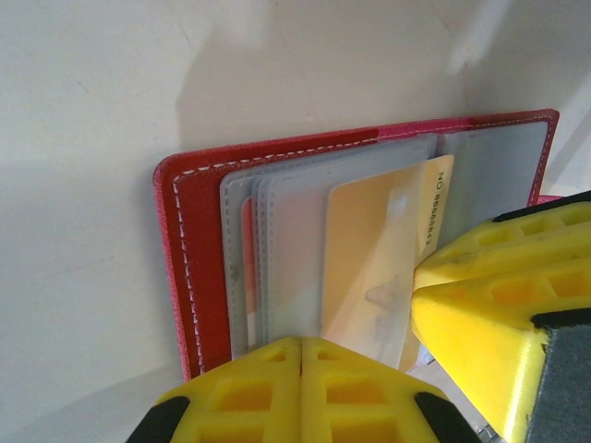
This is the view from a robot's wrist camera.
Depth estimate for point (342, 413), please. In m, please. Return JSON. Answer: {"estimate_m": 0.06}
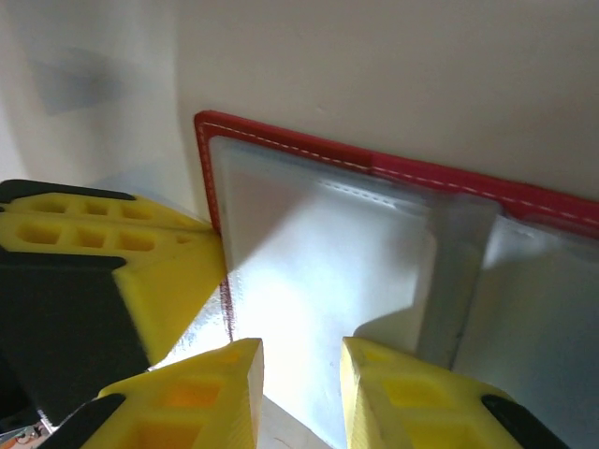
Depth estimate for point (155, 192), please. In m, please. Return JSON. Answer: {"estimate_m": 0.15}
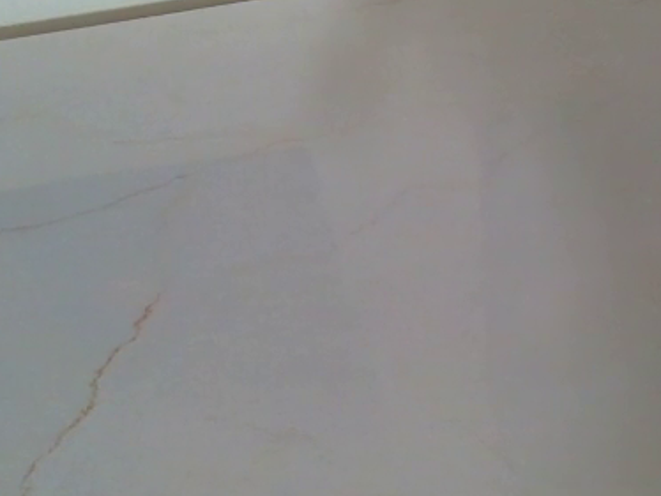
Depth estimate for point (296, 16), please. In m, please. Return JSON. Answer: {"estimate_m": 0.37}
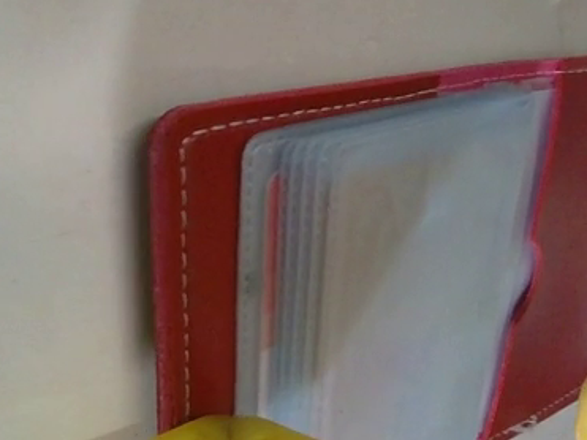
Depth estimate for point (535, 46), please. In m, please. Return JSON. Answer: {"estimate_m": 0.14}
